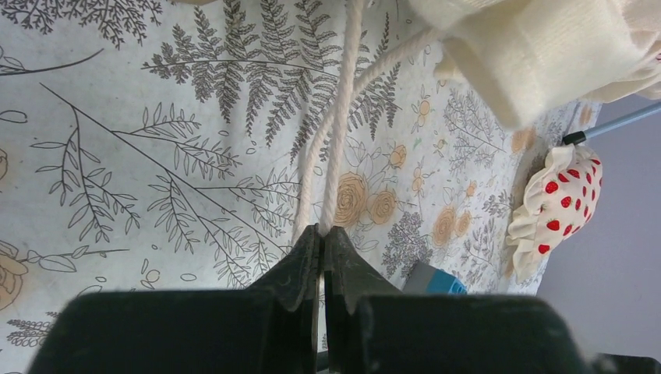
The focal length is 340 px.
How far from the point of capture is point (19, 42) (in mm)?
104

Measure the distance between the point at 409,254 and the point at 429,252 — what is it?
0.116 ft

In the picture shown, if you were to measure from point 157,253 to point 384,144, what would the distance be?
0.156 metres

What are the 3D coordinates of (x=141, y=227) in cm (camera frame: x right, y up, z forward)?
(-8.1, -1.5, 14.1)

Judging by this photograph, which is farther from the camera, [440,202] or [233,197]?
[440,202]

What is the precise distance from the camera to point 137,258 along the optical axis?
14.3 centimetres

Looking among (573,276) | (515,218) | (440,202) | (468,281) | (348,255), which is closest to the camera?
(348,255)

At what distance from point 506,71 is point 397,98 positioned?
0.467ft

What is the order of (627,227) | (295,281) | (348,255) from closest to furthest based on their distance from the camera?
(295,281)
(348,255)
(627,227)

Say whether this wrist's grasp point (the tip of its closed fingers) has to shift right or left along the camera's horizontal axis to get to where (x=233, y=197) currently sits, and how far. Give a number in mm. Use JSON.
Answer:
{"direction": "left", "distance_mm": 47}

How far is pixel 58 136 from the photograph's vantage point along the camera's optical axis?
115mm

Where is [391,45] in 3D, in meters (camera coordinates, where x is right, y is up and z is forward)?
(0.038, 0.093, 0.215)

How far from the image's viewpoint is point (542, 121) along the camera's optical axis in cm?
44.5

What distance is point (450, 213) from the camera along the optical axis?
1.080 ft

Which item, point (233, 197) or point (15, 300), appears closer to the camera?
point (15, 300)

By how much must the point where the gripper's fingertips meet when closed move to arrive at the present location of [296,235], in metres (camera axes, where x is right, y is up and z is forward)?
(-0.019, -0.008, 0.051)

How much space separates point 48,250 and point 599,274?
858mm

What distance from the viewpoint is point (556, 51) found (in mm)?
90

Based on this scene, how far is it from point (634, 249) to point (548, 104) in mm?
752

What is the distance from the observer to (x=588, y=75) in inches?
3.89

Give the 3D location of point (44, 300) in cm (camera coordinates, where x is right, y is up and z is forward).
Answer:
(-10.8, -4.1, 12.5)

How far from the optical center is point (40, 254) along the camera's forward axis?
120mm

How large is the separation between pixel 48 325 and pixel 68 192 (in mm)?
53

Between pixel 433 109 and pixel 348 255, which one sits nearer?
pixel 348 255

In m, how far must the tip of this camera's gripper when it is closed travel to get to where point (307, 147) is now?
0.061

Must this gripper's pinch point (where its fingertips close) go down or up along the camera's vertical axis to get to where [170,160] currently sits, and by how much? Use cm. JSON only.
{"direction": "up", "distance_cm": 3.1}

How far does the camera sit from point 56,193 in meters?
0.119
